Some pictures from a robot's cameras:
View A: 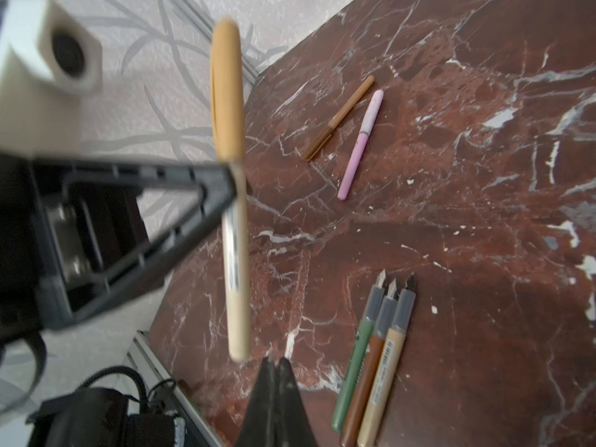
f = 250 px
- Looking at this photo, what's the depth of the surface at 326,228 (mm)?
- 300 millimetres
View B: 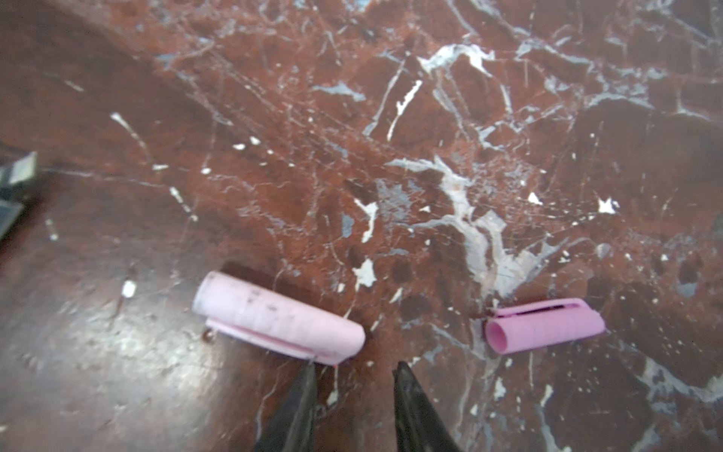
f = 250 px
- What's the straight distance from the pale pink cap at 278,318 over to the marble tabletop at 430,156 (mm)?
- 90 millimetres
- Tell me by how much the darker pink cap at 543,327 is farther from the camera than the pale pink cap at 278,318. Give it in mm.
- 28 millimetres
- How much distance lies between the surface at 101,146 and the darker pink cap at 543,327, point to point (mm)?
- 186 millimetres
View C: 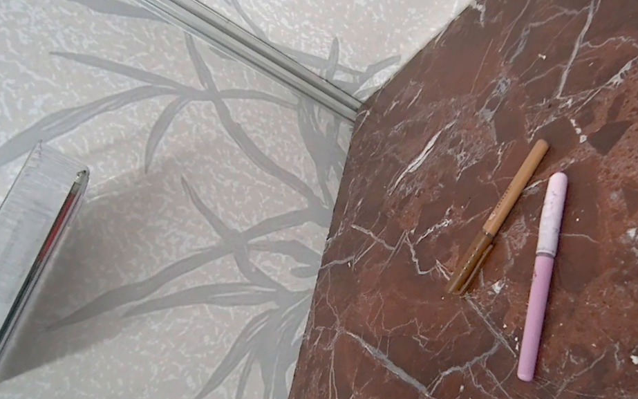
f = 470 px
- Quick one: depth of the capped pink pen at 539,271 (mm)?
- 305 millimetres
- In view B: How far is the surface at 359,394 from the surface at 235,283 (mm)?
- 64 millimetres
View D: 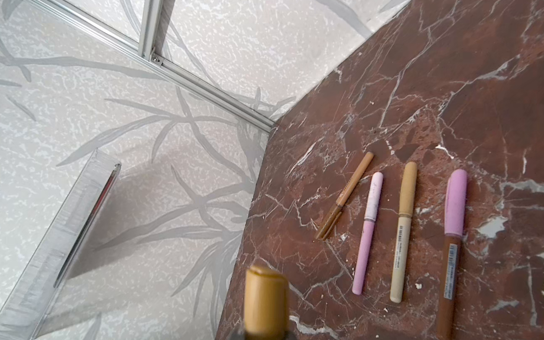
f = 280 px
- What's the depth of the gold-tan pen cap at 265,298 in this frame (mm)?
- 86 millimetres
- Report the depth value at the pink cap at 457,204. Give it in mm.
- 259 millimetres
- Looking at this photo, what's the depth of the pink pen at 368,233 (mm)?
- 338 millimetres
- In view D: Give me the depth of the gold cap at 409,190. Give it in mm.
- 311 millimetres
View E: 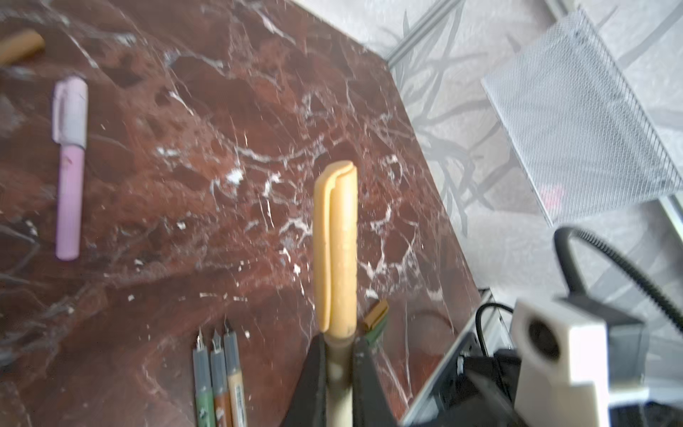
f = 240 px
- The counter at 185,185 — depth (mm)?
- 237 millimetres
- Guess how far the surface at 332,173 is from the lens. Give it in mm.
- 76 millimetres
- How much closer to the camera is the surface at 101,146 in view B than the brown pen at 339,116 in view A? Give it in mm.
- 276 millimetres
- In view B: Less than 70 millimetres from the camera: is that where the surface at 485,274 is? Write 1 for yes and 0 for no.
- 0
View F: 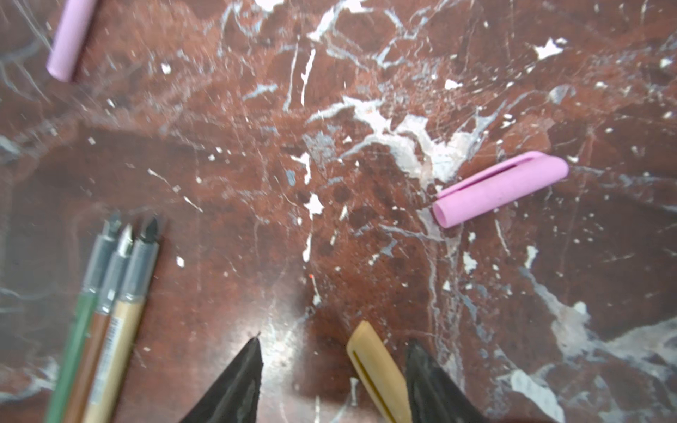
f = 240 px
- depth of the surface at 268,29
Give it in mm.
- 145 millimetres
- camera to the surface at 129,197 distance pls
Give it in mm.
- 146 millimetres
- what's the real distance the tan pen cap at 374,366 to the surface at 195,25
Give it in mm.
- 214 millimetres
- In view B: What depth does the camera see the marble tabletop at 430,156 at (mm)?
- 116 millimetres
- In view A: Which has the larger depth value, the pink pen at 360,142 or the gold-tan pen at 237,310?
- the pink pen
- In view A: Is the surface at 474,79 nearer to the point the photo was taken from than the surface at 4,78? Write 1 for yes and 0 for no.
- 0
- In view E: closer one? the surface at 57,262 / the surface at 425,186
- the surface at 57,262
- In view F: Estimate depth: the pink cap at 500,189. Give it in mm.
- 109 millimetres
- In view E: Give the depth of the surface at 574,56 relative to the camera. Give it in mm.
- 494 millimetres
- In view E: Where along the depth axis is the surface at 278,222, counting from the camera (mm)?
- 293 millimetres
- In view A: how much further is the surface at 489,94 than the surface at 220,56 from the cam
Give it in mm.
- 137 millimetres
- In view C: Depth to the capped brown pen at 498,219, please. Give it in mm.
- 369 millimetres
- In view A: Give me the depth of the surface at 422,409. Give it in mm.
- 177 millimetres
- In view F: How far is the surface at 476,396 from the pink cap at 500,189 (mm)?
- 91 millimetres
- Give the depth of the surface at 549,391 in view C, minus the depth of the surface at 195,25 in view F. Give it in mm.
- 120 millimetres
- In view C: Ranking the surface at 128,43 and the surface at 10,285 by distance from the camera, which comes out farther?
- the surface at 128,43
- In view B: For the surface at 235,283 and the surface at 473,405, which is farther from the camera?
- the surface at 473,405
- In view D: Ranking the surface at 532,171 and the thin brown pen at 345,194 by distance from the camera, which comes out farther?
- the thin brown pen at 345,194
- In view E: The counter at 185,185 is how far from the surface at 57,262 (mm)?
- 101 millimetres
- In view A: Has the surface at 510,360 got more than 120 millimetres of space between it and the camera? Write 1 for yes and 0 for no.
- 1
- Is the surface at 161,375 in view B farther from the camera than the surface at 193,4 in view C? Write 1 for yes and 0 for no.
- 0
